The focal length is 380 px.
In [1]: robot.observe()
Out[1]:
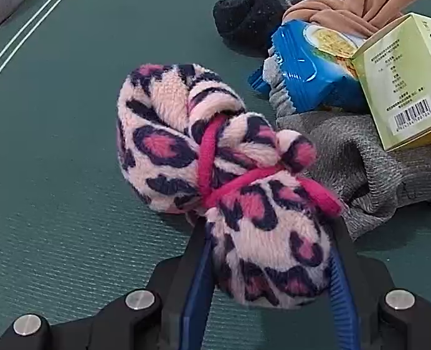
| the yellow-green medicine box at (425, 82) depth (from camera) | 137 millimetres |
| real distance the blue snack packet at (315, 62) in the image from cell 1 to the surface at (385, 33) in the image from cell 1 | 37 millimetres |
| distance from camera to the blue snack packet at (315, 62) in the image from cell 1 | 172 millimetres |
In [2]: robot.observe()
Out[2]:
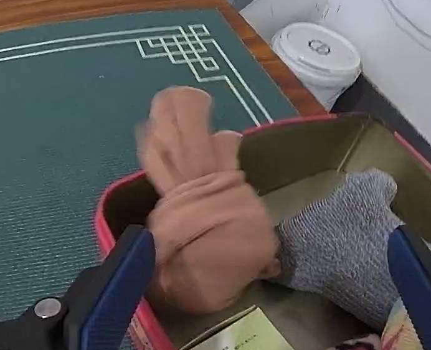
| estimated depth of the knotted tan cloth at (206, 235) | 143 millimetres |
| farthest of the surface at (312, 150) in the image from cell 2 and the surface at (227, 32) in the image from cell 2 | the surface at (227, 32) in the image from cell 2 |
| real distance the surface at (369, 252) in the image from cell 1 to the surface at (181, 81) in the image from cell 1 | 133 millimetres |
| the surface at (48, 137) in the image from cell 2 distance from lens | 240 millimetres |
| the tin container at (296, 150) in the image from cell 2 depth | 220 millimetres |
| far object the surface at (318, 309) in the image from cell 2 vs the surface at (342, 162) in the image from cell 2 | the surface at (342, 162) in the image from cell 2 |
